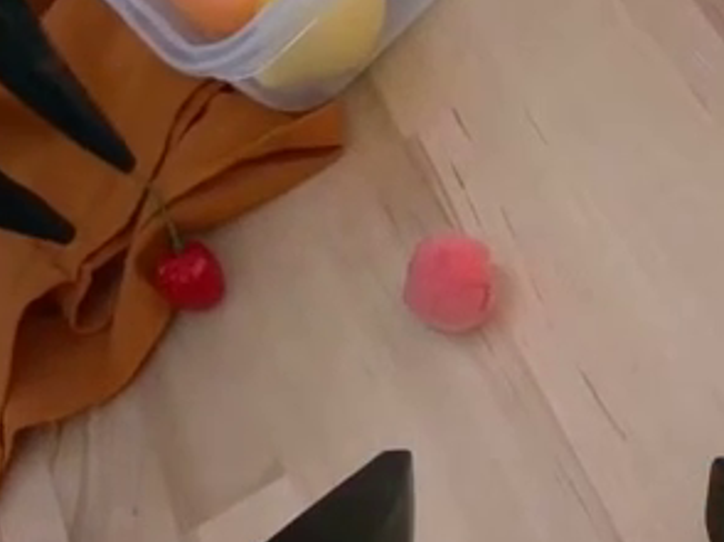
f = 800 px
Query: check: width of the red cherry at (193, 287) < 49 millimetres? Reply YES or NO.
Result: YES
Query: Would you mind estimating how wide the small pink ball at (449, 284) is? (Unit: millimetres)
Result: 29 millimetres
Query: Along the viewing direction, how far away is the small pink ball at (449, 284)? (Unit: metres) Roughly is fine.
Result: 0.25 metres
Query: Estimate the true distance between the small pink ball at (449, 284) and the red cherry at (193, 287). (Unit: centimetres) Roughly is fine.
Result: 10 centimetres
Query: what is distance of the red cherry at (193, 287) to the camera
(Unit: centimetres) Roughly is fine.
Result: 29 centimetres
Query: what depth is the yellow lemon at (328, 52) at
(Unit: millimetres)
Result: 284 millimetres
